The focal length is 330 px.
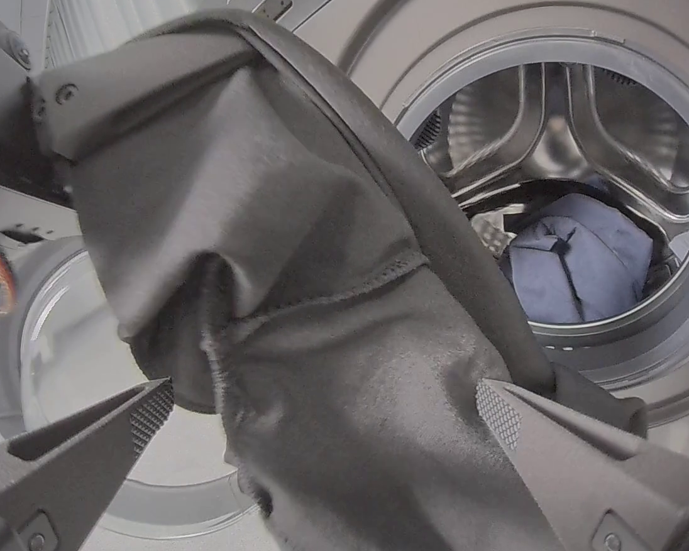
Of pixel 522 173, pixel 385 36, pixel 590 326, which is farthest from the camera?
pixel 522 173

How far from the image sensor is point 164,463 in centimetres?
32.4

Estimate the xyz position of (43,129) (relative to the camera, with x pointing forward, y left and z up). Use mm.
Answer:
(64, 86, 38)

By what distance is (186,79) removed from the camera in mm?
74

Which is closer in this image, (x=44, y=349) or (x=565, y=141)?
(x=44, y=349)

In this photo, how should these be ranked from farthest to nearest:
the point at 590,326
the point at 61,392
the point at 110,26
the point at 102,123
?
the point at 110,26 > the point at 590,326 > the point at 61,392 > the point at 102,123

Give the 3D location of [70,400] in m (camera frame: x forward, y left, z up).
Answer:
(0.254, 0.264, -0.136)

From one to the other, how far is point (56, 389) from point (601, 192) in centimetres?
70.9

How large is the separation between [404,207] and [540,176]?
0.475m

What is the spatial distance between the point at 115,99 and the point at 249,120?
0.039 metres

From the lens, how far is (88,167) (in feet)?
0.240

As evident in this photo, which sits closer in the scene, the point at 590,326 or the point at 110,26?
the point at 590,326

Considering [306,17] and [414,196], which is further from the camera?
[306,17]

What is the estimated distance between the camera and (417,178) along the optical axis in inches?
3.70

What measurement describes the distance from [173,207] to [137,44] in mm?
51

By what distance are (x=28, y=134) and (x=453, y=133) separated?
1.850 ft

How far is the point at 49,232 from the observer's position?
0.081 m

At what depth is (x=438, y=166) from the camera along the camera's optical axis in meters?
0.570

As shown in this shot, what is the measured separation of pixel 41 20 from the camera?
1662mm

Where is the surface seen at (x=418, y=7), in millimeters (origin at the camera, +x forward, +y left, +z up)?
(189, -60, 193)

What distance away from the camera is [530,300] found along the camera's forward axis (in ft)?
1.420

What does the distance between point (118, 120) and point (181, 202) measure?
3.1 cm

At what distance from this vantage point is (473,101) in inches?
17.74
